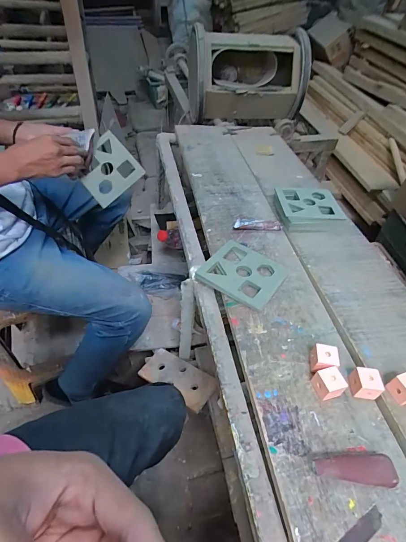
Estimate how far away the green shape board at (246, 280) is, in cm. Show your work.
Opposite edges: (210, 257), (275, 292)
Physical size ≈ 13.9 cm
Size in the image = √((275 - 210)² + (292 - 257)²) = 74 px
Focal length ≈ 320 px
Distance = focal length × physical size / size in the image = 320 × 13.9 / 74 = 60.1 cm
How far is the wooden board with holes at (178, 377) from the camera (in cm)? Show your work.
Opposite edges: (148, 358), (209, 398)
Physical size ≈ 18.0 cm
Size in the image = √((209 - 148)² + (398 - 358)²) = 73 px
Distance = focal length × physical size / size in the image = 320 × 18.0 / 73 = 78.9 cm
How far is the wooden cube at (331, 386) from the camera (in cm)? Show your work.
Opposite edges: (320, 369), (336, 397)
Physical size ≈ 4.4 cm
Size in the image = √((336 - 320)² + (397 - 369)²) = 32 px
Distance = focal length × physical size / size in the image = 320 × 4.4 / 32 = 44.0 cm
